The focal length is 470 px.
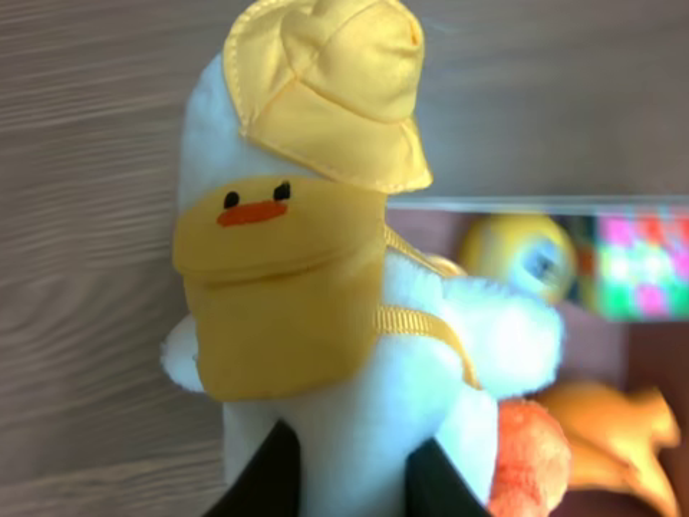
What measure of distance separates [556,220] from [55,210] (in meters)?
0.293

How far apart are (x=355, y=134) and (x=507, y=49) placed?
244 mm

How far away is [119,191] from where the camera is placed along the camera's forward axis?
28.1 cm

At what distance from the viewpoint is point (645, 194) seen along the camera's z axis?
303 millimetres

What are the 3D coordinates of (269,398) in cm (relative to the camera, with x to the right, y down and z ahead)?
(-1.3, 2.4, 8.2)

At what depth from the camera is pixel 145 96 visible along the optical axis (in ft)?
0.904

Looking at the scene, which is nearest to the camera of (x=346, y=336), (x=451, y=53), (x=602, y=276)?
(x=346, y=336)

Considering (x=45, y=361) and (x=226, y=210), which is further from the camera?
(x=45, y=361)

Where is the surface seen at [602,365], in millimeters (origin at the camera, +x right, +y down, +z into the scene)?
(177, 74, 314)

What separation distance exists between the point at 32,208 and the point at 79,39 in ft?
0.335

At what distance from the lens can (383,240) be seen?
8.9 centimetres

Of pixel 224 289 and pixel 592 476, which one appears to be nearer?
pixel 224 289

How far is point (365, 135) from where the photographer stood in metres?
0.090

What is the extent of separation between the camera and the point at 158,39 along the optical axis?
272 millimetres

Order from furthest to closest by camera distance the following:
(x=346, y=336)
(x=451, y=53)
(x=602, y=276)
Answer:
(x=451, y=53) > (x=602, y=276) > (x=346, y=336)

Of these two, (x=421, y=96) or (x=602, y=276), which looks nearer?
(x=602, y=276)

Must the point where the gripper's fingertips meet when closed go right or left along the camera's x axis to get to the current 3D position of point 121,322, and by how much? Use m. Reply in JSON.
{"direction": "left", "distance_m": 0.139}

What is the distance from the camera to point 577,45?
28.8 centimetres

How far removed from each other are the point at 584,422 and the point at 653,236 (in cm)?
11.6

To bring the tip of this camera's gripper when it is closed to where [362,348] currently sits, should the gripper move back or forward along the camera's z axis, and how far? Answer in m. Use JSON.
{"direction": "back", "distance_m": 0.017}

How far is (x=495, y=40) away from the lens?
28.5 cm

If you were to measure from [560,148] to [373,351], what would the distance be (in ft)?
0.882

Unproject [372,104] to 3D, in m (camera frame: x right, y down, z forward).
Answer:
(0.005, -0.030, 0.089)

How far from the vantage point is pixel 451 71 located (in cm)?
28.5

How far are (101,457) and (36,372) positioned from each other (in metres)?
0.067

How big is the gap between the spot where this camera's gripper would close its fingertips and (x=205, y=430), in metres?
0.239

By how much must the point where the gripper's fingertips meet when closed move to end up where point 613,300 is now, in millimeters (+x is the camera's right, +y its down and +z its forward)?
(145, -11, 154)
